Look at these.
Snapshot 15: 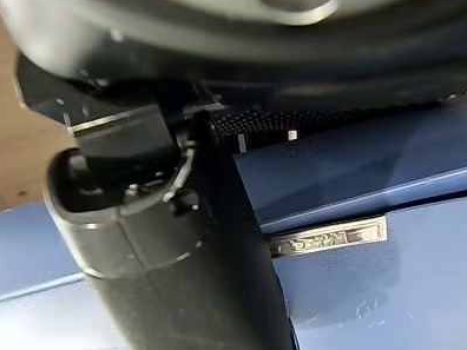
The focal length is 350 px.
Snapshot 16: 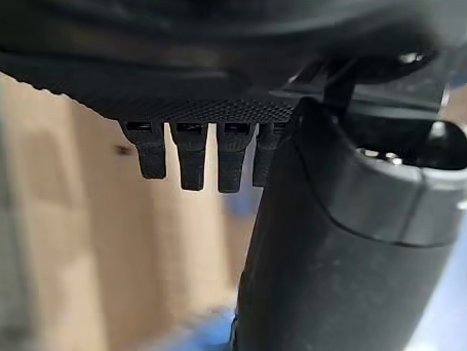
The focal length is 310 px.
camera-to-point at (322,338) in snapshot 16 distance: 68 millimeters
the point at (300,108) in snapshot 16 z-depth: 65 millimeters
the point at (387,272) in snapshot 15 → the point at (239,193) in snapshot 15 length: 59 millimeters
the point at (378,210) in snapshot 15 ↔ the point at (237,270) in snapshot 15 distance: 40 millimeters
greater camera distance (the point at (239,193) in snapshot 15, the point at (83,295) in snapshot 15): the point at (83,295) in snapshot 15
